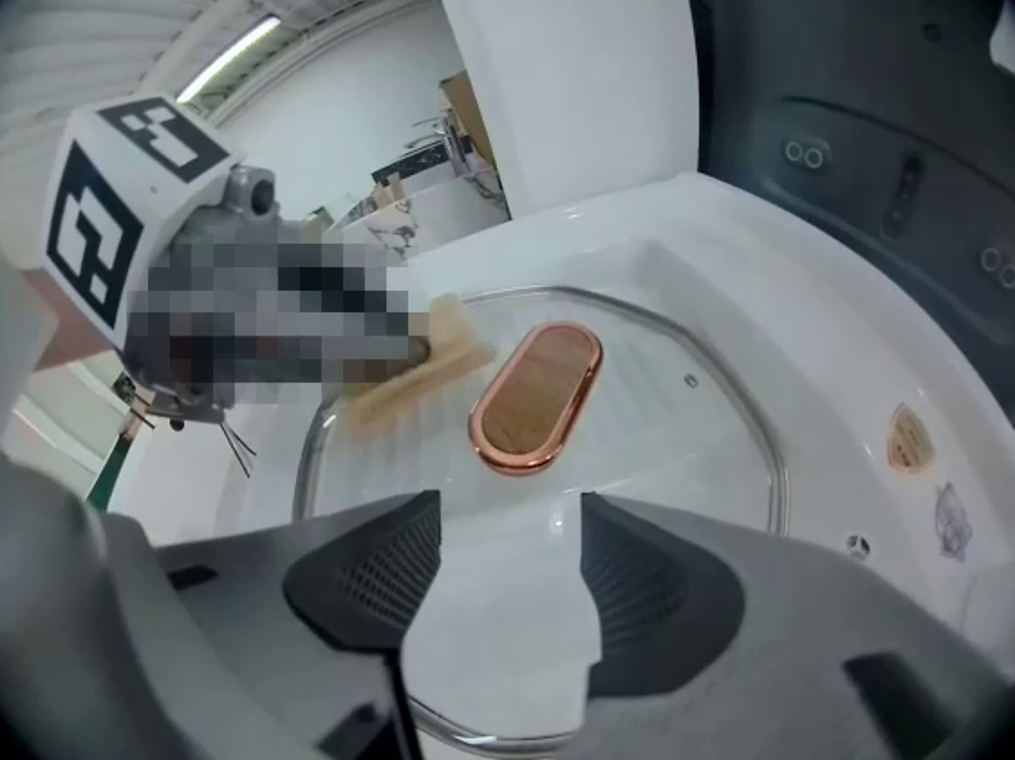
More than 6 centimetres wide: is that true of the handle?
(A) No
(B) Yes

(A) No

Compare the depth of the handle and the lid. Which is farther?
(A) the handle
(B) the lid

(B) the lid

